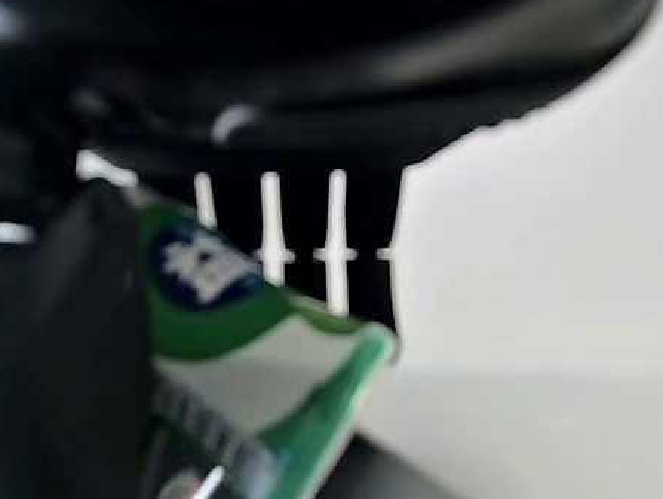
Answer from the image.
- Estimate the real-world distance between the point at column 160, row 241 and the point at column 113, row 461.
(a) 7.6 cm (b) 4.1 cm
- b
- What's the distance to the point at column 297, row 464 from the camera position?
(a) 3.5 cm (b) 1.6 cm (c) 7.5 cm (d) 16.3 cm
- c
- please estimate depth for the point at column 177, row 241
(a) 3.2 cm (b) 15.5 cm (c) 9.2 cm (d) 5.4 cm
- c
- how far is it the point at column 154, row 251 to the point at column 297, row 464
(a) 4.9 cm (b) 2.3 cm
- a
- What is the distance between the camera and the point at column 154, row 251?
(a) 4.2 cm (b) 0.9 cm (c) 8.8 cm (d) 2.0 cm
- c
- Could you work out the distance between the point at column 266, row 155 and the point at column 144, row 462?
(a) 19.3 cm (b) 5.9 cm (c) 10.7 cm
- b
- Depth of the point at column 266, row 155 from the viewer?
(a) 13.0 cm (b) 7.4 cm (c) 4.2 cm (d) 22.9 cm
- b
